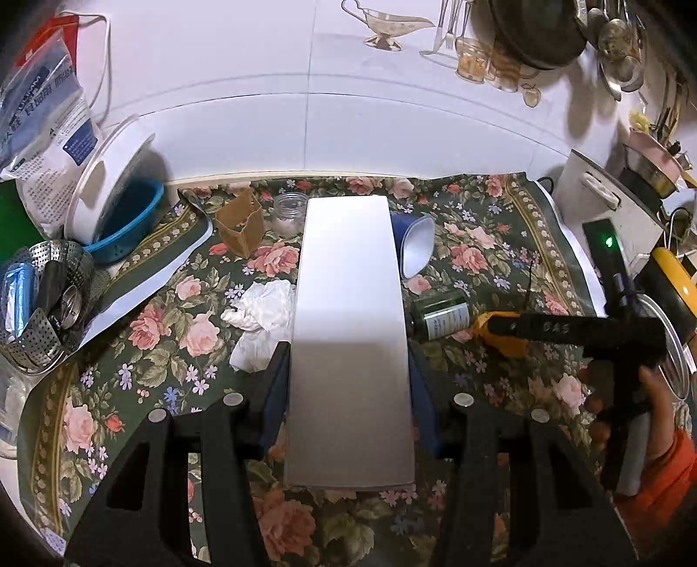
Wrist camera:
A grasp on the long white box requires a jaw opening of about 47 mm.
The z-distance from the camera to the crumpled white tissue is 192 mm.
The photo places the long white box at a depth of 107 mm.
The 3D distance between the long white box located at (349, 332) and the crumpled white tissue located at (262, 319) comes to 107 mm.
